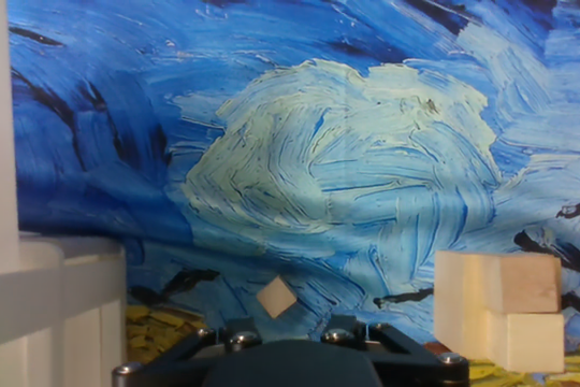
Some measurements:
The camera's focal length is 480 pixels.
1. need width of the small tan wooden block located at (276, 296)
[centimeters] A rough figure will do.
2 centimeters
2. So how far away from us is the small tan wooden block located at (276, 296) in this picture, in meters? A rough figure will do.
0.34 meters
